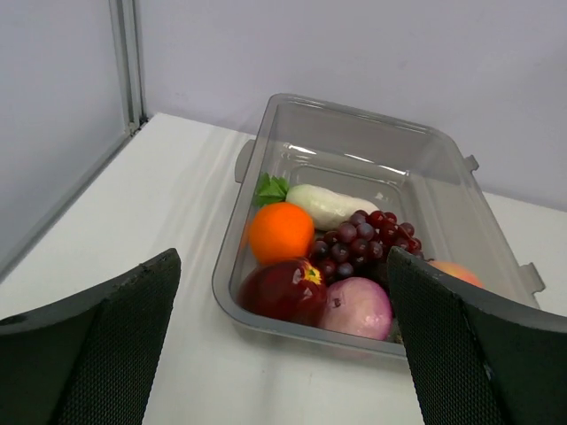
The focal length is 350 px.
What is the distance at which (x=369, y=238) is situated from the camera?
0.378m

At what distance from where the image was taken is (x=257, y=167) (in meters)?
0.406

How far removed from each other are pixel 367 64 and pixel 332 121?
0.101m

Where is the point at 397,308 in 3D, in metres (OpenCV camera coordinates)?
(0.045, 0.040, 0.140)

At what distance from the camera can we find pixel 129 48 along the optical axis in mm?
533

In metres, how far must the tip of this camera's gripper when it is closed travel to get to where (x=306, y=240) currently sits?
0.222

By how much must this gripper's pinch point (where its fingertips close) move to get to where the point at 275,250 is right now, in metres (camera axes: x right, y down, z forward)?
(-0.009, 0.024, 0.212)

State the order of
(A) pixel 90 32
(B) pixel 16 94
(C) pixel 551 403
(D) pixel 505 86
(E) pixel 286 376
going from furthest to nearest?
1. (D) pixel 505 86
2. (A) pixel 90 32
3. (B) pixel 16 94
4. (E) pixel 286 376
5. (C) pixel 551 403

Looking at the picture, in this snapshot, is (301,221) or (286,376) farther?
(301,221)

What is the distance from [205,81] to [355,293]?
43.2cm

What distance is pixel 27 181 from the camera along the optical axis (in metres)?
0.401

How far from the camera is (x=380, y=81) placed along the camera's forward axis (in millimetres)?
539

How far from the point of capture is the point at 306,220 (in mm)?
382

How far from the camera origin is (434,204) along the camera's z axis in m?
0.538

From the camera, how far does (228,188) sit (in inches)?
19.72

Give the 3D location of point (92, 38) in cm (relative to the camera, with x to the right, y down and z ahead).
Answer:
(-25.2, -22.3, 45.4)

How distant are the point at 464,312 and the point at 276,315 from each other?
224mm

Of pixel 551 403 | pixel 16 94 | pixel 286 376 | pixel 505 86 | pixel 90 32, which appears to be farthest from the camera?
pixel 505 86

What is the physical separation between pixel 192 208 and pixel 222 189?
2.28 inches

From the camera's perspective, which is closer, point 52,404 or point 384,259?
point 52,404

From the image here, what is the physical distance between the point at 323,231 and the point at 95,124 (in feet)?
1.196

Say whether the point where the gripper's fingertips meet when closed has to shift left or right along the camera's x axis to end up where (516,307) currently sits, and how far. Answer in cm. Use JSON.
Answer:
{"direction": "right", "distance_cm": 5.9}

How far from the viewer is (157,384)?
29.4cm

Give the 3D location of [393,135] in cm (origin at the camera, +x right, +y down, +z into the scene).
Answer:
(18.0, -12.4, 57.8)

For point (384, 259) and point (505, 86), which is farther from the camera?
point (505, 86)

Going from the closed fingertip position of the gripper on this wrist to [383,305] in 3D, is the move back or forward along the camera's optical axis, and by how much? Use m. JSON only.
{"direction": "forward", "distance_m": 0.166}

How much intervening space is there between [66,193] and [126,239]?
0.138 meters
